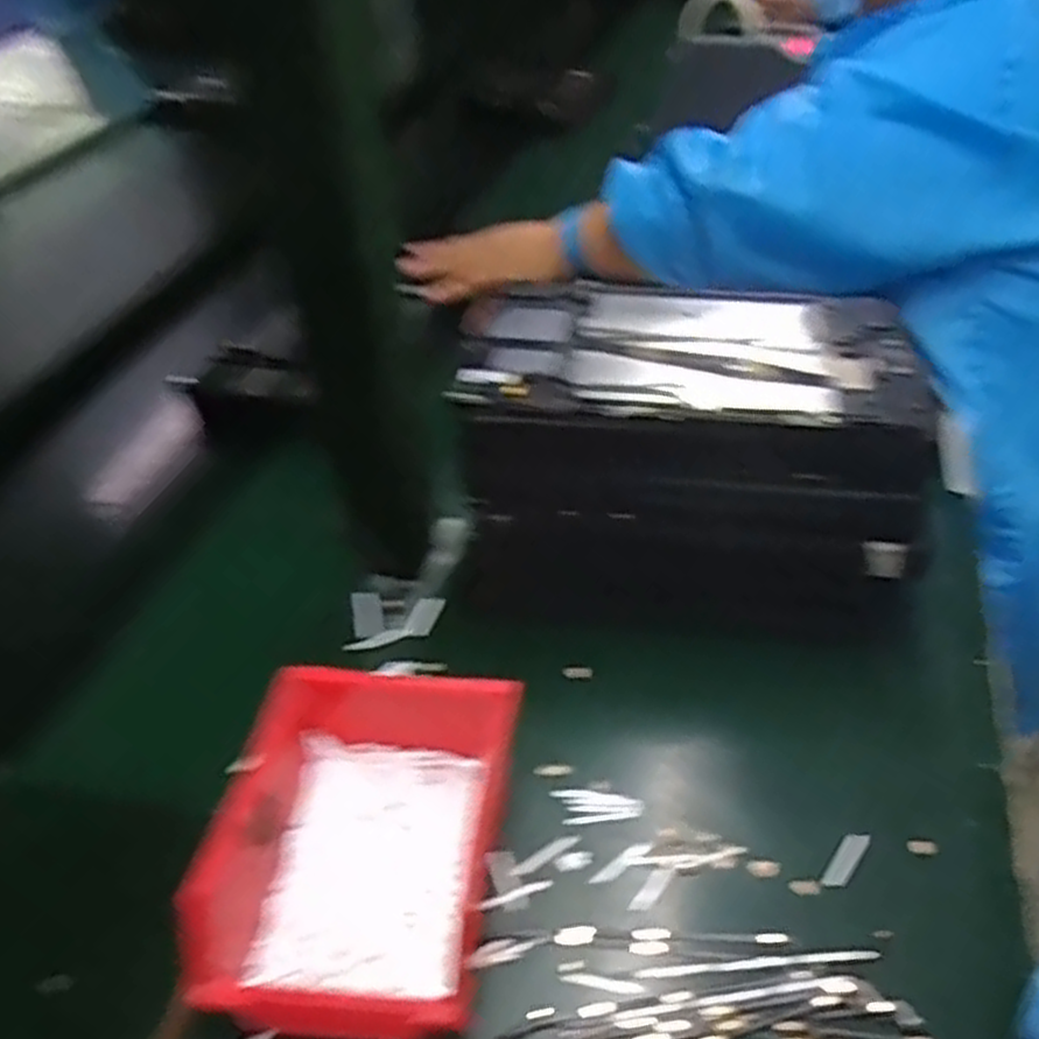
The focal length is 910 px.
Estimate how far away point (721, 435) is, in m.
0.474
